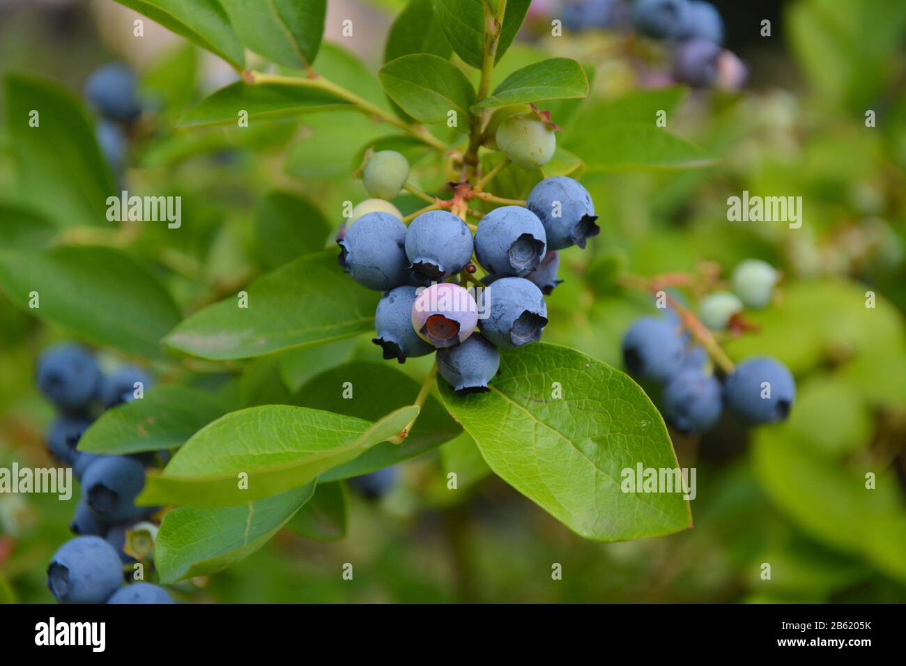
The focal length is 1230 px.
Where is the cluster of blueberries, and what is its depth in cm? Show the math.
Position in the image: (98, 481)
Endpoints: (78, 345), (109, 602)
Apparent size = sqrt((109 - 78)^2 + (602 - 345)^2) = 259 px
Actual size: about 5.6 cm
Depth = focal length * actual size / apparent size = 1230 * 5.6 / 259 = 26.6 cm
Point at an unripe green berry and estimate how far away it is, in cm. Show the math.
Position in the image: (526, 141)
Endpoints: (500, 126), (553, 154)
Apparent size = sqrt((553 - 500)^2 + (154 - 126)^2) = 60 px
Actual size: about 1.1 cm
Depth = focal length * actual size / apparent size = 1230 * 1.1 / 60 = 22.6 cm
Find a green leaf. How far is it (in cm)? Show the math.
Position in the image: (263, 454)
Endpoints: (136, 500), (416, 413)
Apparent size = sqrt((416 - 136)^2 + (500 - 413)^2) = 293 px
Actual size: about 5.1 cm
Depth = focal length * actual size / apparent size = 1230 * 5.1 / 293 = 21.4 cm
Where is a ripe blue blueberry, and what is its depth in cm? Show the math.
Position in the image: (375, 252)
Endpoints: (370, 213), (381, 291)
Apparent size = sqrt((381 - 370)^2 + (291 - 213)^2) = 79 px
Actual size: about 1.5 cm
Depth = focal length * actual size / apparent size = 1230 * 1.5 / 79 = 23.4 cm
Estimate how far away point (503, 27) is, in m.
0.241
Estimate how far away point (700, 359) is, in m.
0.299
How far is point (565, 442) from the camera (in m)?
0.228
